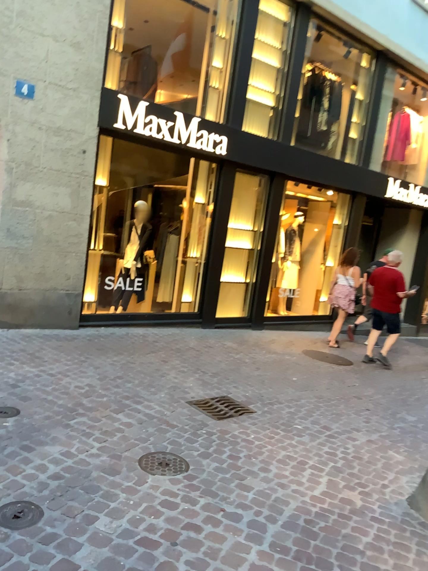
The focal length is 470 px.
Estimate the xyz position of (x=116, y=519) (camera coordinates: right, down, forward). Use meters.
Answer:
(-0.44, 1.08, 2.13)

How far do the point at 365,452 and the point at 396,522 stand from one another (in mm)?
928

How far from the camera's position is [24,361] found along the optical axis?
4.11 metres

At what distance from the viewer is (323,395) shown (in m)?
4.63

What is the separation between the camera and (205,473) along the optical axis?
8.91 feet

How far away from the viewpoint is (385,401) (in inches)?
186

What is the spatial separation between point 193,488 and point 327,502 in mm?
733

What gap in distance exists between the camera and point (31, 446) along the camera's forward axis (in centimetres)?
269

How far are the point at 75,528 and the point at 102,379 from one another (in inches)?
81.5

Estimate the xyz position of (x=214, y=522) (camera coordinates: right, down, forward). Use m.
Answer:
(0.00, 1.13, 2.21)

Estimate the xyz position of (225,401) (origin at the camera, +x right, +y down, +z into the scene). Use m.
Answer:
(0.10, 1.05, 4.08)

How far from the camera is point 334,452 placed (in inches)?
130

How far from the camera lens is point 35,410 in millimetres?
3170

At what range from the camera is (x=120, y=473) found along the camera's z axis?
2559 mm

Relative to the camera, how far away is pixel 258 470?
112 inches
